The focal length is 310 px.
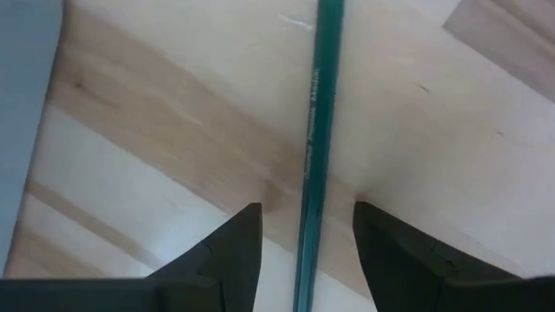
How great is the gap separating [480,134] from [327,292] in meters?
0.074

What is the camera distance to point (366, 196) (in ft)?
0.328

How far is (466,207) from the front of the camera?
0.314ft

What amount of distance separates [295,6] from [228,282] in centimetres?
7.3

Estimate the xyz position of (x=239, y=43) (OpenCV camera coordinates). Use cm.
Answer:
(-1.1, -3.3, 9.1)

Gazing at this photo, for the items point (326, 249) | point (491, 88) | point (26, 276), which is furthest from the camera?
point (26, 276)

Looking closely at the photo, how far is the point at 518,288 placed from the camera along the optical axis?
1.62 inches

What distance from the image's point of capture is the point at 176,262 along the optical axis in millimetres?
65

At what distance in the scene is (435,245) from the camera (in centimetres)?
7.1

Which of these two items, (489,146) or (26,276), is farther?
(26,276)

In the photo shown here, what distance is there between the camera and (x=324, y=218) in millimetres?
105

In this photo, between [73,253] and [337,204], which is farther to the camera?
[73,253]

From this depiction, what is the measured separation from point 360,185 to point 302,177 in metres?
0.019

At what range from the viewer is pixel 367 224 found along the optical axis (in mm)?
91

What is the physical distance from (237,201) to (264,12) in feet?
0.199

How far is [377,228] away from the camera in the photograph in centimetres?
8.5

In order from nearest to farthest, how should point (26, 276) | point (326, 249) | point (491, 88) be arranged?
point (491, 88), point (326, 249), point (26, 276)

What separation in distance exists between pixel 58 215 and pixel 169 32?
0.286 ft

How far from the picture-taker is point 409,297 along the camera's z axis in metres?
0.069

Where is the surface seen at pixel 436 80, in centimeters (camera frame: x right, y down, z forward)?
(4.4, -2.1, 8.6)

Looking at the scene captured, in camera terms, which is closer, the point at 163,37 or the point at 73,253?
the point at 163,37

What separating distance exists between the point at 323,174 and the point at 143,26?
2.83 inches

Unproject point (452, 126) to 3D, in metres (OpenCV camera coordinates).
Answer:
(0.051, -0.008, 0.089)
